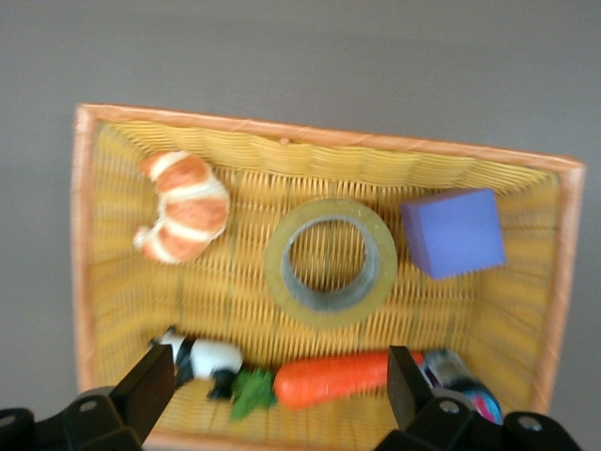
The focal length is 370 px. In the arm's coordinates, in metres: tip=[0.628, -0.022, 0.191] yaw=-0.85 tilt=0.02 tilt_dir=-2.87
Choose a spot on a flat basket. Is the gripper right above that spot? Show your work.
Flat basket: pixel (329, 137)
Where the gripper would land: (294, 276)
Offset right in the picture ≈ 0.031 m
Offset up in the picture ≈ 0.120 m
Picture right, in the arm's axes = (cos(yaw), sin(yaw)) = (cos(-0.85), sin(-0.85)) = (0.660, -0.751)
Picture up, in the arm's axes = (-sin(yaw), cos(yaw)) = (0.751, 0.660)
Move = offset right · picture right + offset up · picture up = 0.031 · (0.660, -0.751) + 0.120 · (0.751, 0.660) = (0.111, 0.056) m
Goal = tip + move = (0.628, -0.022) + (0.111, 0.056) = (0.739, 0.034) m
Length of the move = √(0.111² + 0.056²) = 0.124 m
Lined up (within 0.02 m)? 0.124 ≥ 0.02, so no
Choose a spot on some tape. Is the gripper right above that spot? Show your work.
Tape: pixel (279, 273)
Where the gripper would land: (294, 276)
Offset right in the picture ≈ -0.012 m
Offset up in the picture ≈ 0.009 m
Picture right, in the arm's axes = (cos(yaw), sin(yaw)) = (cos(-0.85), sin(-0.85)) = (0.660, -0.751)
Picture up, in the arm's axes = (-sin(yaw), cos(yaw)) = (0.751, 0.660)
Move = offset right · picture right + offset up · picture up = -0.012 · (0.660, -0.751) + 0.009 · (0.751, 0.660) = (-0.001, 0.015) m
Goal = tip + move = (0.628, -0.022) + (-0.001, 0.015) = (0.627, -0.007) m
Length of the move = √((-0.001)² + 0.015²) = 0.015 m
Lined up (within 0.02 m)? 0.015 < 0.02, so yes
